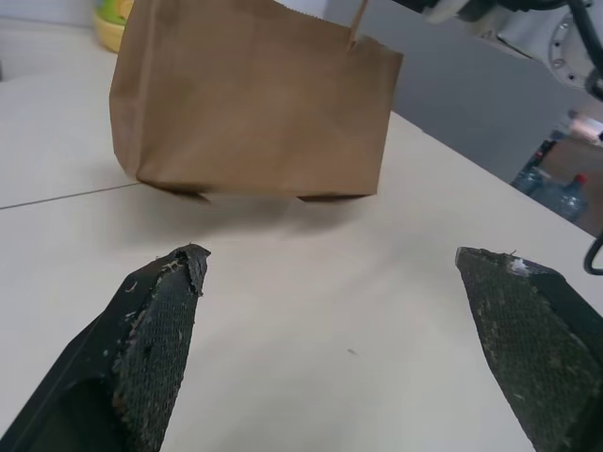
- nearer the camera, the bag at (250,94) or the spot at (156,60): the spot at (156,60)
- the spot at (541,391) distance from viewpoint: 6.9 centimeters
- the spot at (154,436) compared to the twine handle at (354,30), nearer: the spot at (154,436)
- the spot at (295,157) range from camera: 28.1 centimeters
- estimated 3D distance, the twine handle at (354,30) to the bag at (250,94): 9.2 centimeters
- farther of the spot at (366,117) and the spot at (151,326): the spot at (366,117)
